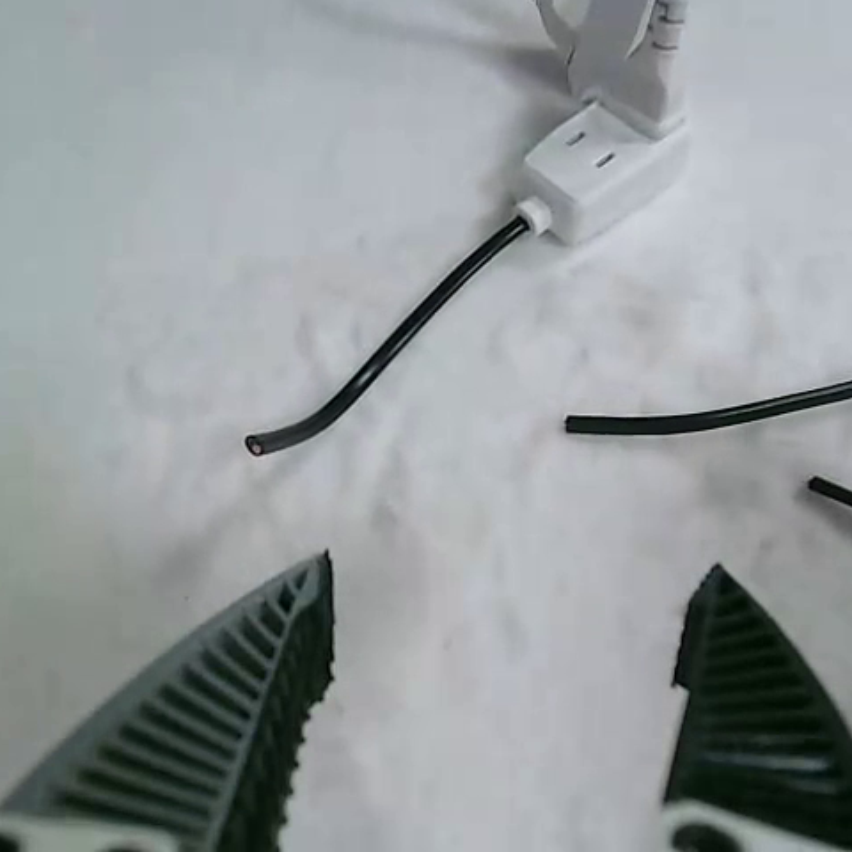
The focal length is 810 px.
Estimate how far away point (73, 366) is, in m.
0.22
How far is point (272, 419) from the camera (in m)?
0.21
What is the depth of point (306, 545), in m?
0.20
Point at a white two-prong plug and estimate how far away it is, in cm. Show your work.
Pixel: (597, 169)
Endpoints: (529, 223), (644, 133)
Size in pixels = sqrt((644 - 529)^2 + (223 - 133)^2) = 146 px
Real size ≈ 4.0 cm
Distance = focal length * real size / size in pixels = 810 * 4.0 / 146 = 22.2 cm
